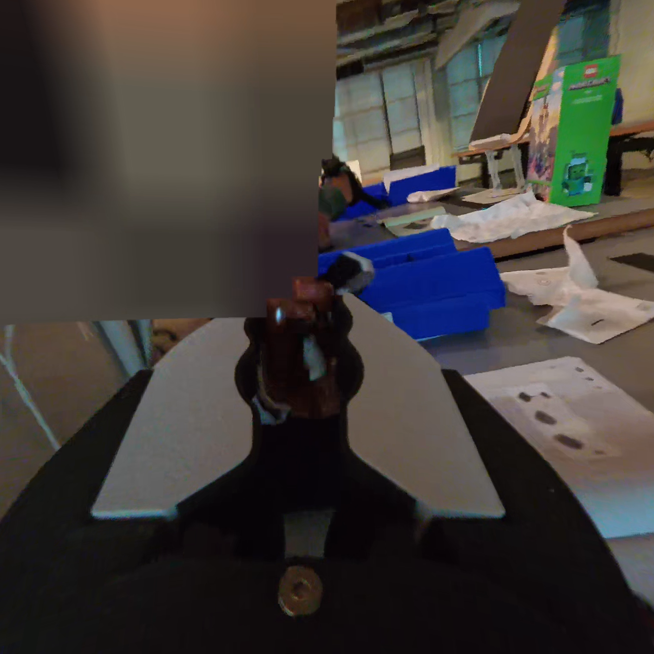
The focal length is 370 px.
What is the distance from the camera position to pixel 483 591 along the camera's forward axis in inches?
1.98

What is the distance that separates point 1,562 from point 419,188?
5.699ft

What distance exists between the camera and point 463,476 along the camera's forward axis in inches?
2.74

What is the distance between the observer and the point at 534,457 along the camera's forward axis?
74 millimetres

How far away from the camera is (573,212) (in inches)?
29.85

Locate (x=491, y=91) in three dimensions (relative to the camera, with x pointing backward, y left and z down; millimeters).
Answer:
(-1207, -498, -725)

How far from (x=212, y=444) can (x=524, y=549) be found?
0.182 ft

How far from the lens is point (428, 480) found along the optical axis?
69 mm

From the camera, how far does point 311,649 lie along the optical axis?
43 millimetres

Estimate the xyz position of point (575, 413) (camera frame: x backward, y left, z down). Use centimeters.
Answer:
(-31.7, -19.9, 7.1)

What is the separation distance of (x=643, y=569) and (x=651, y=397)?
0.166 m

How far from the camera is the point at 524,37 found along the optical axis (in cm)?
109.8

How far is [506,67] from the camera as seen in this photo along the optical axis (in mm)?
1156

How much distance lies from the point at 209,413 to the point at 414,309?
0.411m

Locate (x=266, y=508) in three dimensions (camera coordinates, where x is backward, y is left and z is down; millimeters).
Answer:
(-278, 47, 138)

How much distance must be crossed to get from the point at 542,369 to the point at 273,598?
0.400 meters

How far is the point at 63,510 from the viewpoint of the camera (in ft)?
0.193

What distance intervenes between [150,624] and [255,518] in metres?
0.243
